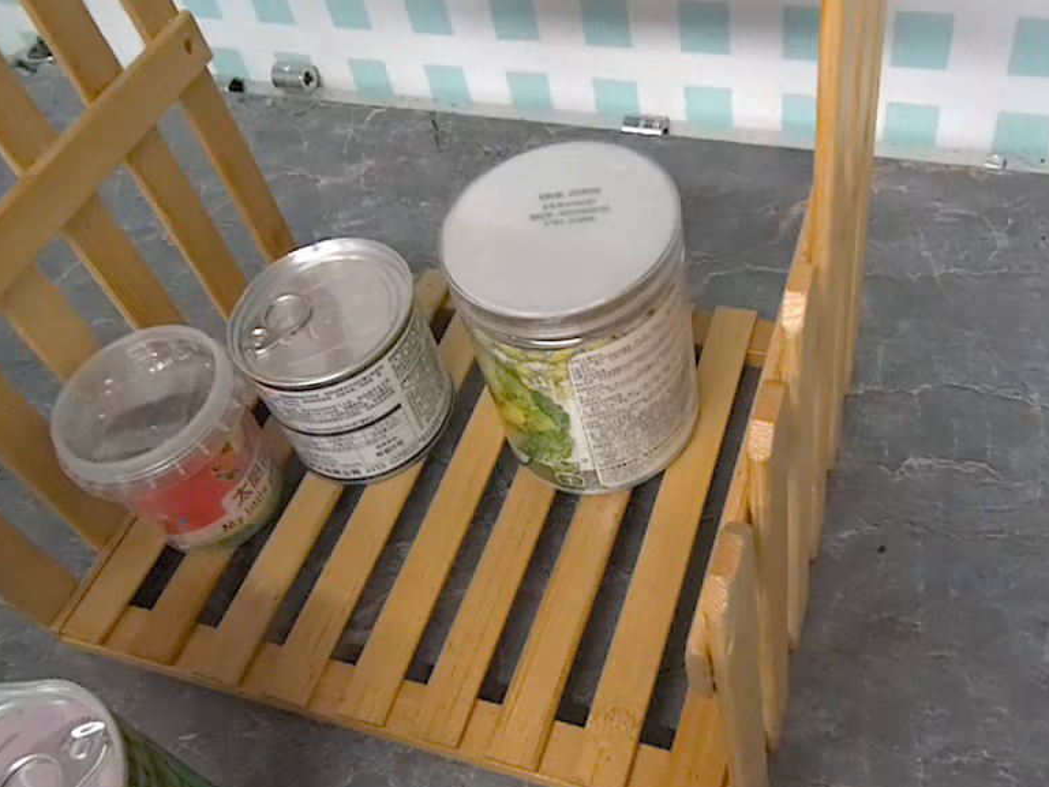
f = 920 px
the white-lidded jar at column 561, row 238 width ... 3in.
